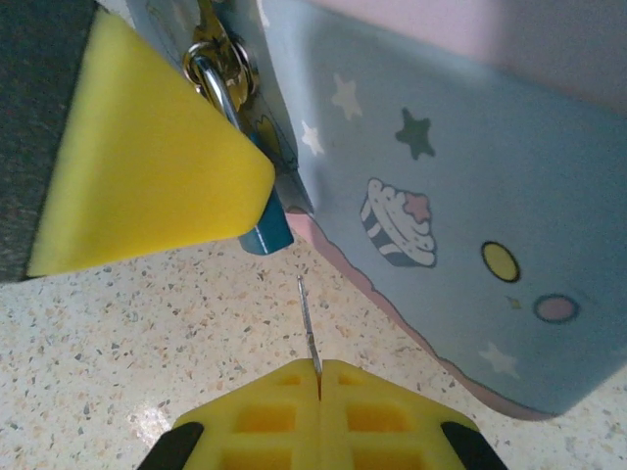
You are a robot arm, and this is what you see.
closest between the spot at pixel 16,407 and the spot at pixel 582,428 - the spot at pixel 582,428
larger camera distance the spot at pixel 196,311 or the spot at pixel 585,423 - the spot at pixel 196,311
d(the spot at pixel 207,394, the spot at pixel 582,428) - 12.5 cm
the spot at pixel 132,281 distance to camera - 17.4 cm
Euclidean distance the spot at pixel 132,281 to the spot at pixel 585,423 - 17.8 cm
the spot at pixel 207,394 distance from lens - 14.4 cm
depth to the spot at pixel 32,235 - 4.6 cm
